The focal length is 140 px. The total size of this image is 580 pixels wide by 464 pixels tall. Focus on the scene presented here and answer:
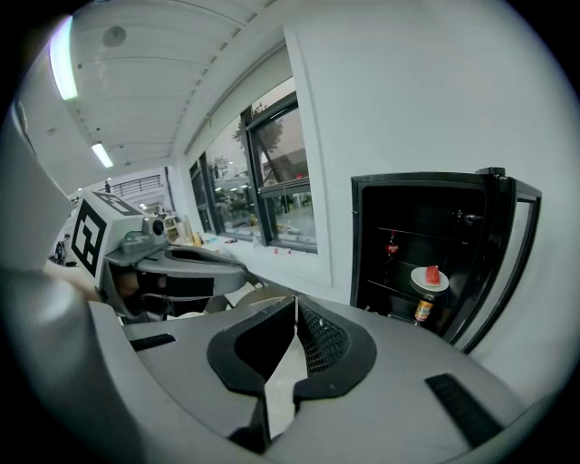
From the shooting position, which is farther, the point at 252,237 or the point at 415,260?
the point at 252,237

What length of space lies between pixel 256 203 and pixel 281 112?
1009 millimetres

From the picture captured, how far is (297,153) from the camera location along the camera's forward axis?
115.4cm

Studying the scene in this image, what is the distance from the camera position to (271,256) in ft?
4.825

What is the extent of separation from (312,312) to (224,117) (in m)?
2.357

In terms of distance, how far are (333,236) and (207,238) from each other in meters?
2.885

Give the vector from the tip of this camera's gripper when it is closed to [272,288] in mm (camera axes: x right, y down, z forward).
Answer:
(-168, 347, 815)

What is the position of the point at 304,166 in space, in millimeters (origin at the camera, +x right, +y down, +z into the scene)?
(70, -588, 1156)

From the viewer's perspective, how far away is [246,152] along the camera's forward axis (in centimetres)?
142.1

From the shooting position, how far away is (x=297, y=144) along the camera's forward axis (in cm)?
112.2

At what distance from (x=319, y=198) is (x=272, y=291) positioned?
2.275 ft

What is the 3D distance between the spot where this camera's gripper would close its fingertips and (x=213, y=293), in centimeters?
7.1

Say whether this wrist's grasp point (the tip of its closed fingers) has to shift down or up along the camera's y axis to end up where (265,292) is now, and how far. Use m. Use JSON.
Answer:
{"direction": "down", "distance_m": 0.368}

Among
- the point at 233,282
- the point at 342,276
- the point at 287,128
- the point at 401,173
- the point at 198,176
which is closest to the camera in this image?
the point at 233,282

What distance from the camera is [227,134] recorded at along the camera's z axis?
156.7 centimetres

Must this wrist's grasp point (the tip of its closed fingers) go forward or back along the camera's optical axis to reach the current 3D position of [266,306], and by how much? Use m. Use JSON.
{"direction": "back", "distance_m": 0.020}

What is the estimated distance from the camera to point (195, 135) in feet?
6.800

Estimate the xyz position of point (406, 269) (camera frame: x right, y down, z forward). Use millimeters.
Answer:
(495, 170, 516)

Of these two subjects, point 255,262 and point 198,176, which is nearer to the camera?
point 255,262

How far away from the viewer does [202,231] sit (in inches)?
126.20

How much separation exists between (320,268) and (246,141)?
1.570 metres

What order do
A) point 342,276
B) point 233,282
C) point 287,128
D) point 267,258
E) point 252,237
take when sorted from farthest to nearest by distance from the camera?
1. point 252,237
2. point 267,258
3. point 287,128
4. point 342,276
5. point 233,282

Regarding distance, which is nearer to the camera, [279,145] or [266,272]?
[279,145]

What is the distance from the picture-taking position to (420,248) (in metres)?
0.465

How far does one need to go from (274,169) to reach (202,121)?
1974 mm

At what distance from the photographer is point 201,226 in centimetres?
318.6

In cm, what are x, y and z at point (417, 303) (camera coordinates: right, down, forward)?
(59.3, 35.1, 50.2)
